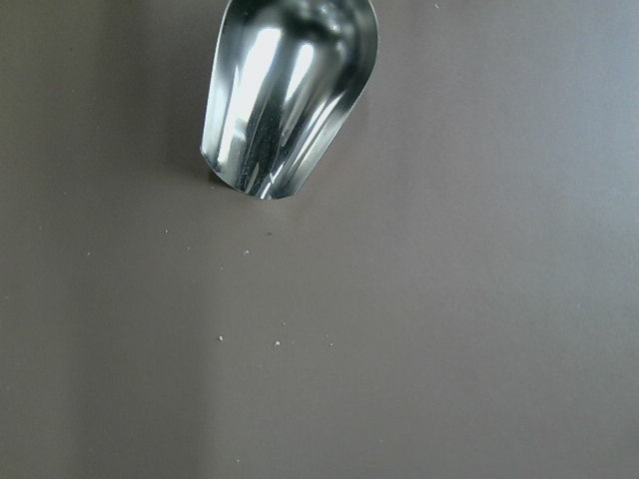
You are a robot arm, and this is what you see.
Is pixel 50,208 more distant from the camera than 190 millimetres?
Yes.
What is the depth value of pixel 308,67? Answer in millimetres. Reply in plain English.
Looking through the camera, pixel 308,67 is about 294 millimetres away.
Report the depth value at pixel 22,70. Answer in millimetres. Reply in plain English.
Along the camera's viewing axis, pixel 22,70 is 308 millimetres out.
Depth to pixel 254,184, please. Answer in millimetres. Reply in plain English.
Along the camera's viewing axis, pixel 254,184 is 307 millimetres out.
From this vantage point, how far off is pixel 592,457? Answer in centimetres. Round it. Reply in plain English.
The distance between the lens and pixel 592,457 is 34 centimetres.
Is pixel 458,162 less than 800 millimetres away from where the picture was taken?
Yes.
